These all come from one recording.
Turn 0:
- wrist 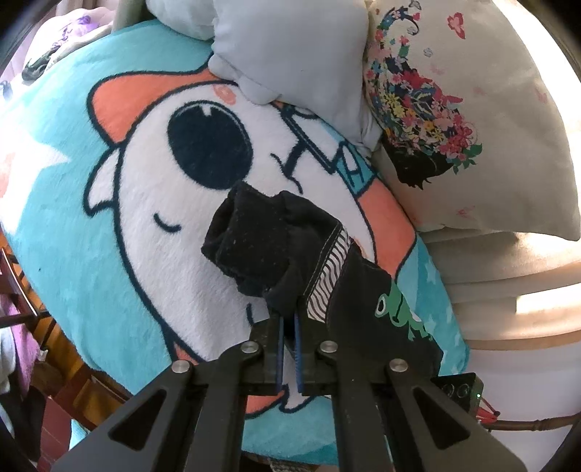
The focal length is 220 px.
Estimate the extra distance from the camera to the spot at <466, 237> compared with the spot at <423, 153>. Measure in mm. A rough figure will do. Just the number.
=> 116
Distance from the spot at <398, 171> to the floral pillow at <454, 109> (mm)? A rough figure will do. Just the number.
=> 134
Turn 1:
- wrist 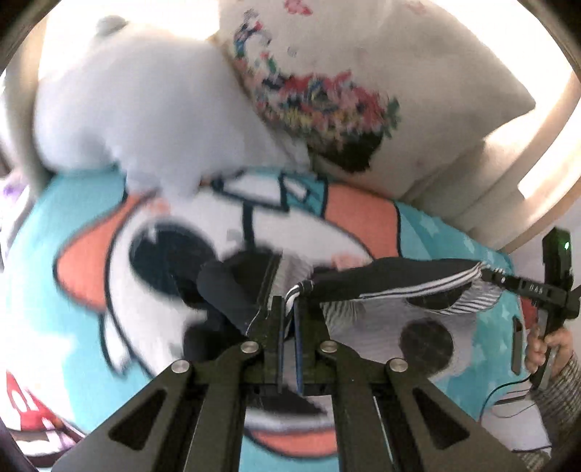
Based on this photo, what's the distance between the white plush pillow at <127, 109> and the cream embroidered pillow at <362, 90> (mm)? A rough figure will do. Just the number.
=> 227
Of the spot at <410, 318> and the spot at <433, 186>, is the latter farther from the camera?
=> yes
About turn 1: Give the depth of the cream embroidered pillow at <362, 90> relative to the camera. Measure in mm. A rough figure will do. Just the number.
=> 159
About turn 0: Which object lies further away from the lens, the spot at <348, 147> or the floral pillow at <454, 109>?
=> spot at <348, 147>
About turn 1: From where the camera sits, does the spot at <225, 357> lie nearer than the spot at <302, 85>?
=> yes
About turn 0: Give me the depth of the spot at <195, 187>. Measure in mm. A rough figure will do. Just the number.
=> 179
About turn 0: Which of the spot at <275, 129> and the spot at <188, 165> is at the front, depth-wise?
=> spot at <188, 165>
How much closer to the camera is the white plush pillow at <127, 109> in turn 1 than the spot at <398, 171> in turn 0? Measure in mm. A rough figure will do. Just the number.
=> 122
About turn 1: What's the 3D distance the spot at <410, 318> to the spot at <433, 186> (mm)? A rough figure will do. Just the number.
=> 298
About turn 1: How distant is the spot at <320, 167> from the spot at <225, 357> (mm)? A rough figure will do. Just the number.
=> 294
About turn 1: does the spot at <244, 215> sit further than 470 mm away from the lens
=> no
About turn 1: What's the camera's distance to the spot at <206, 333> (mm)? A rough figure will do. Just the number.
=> 173
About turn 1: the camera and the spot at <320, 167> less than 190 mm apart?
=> no
